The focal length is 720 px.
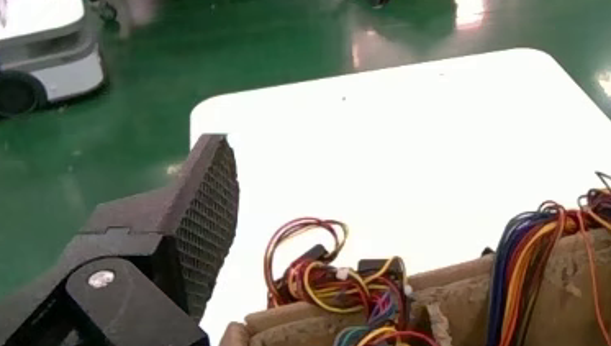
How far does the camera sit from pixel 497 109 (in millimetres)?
1047

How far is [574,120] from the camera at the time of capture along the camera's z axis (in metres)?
0.995

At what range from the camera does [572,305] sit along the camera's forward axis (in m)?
0.423

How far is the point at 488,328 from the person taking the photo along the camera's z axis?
0.409m

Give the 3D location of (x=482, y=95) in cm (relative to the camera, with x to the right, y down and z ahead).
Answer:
(27.6, -11.9, 107.9)

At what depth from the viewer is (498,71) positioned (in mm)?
1134

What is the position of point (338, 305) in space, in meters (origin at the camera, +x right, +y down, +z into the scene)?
(0.019, 0.071, 0.394)

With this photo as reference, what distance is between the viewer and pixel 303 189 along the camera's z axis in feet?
3.132

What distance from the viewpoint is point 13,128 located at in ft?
8.221

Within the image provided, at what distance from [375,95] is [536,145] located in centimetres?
27.2

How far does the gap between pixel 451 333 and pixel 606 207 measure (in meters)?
0.120

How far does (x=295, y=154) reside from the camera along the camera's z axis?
101.9cm

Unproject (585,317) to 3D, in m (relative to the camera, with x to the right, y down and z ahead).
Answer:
(0.175, 0.090, 0.431)

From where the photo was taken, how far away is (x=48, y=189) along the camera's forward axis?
222.6 centimetres

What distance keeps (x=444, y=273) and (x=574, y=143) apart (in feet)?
2.061
